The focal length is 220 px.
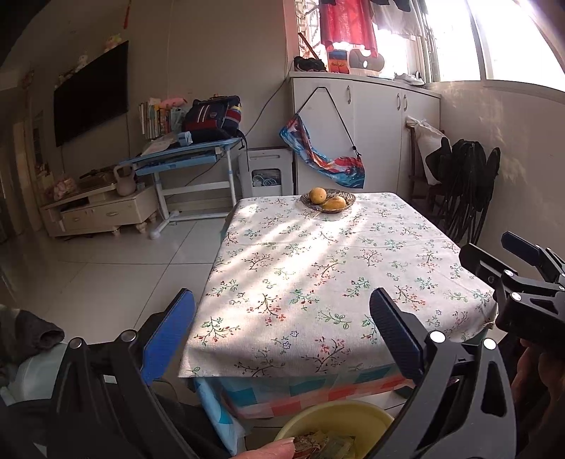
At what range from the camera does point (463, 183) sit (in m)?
0.915

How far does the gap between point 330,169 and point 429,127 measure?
2.774 feet

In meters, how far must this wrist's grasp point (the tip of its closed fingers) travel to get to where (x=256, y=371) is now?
0.167

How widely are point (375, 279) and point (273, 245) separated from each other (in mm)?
200

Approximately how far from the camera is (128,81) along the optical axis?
116.0 cm

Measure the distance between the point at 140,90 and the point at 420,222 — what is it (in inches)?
79.62

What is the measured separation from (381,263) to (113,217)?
1.814 m

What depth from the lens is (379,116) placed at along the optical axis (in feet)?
4.105

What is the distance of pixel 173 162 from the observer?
1122 millimetres

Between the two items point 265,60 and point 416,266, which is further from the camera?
point 265,60

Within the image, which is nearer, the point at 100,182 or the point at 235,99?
the point at 235,99

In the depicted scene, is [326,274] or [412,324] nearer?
[412,324]

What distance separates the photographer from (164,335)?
0.073m

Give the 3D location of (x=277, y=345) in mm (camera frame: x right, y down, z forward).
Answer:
(-4, 131, 223)

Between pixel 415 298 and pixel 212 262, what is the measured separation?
1034 millimetres

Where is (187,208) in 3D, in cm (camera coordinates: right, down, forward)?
(-79.4, -17.4, 172.1)

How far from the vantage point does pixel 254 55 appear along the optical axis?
1.222 m

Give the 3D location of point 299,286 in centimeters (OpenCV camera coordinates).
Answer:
(2.7, 8.4, 31.4)

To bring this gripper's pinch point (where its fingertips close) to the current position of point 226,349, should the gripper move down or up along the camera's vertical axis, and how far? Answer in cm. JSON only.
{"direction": "down", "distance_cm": 10.5}

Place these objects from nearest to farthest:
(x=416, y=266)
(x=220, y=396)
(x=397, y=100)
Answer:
1. (x=220, y=396)
2. (x=416, y=266)
3. (x=397, y=100)

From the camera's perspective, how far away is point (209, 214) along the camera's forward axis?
1.606 m

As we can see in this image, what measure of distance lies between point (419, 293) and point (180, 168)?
1731 mm

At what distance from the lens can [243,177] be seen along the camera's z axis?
1.435m

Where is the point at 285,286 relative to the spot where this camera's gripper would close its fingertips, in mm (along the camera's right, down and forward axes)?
(7, 50, 186)

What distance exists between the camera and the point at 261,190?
148.4 cm

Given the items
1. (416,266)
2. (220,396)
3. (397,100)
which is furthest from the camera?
(397,100)

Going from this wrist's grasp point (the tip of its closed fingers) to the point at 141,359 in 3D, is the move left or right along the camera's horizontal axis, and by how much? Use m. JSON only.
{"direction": "left", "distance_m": 0.052}
